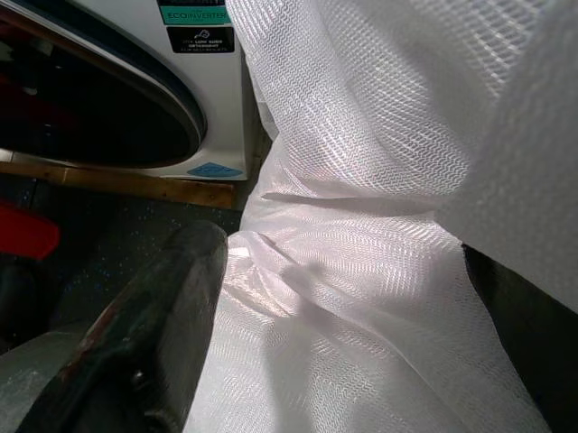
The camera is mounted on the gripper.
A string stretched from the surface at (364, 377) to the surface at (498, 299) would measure 0.05 m.
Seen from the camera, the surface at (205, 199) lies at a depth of 0.77 m.
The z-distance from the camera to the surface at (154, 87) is 0.31 m.
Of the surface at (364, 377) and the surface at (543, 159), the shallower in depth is the surface at (543, 159).
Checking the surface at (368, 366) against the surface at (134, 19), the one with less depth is the surface at (368, 366).
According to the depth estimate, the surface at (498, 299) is 0.08 m from the camera.
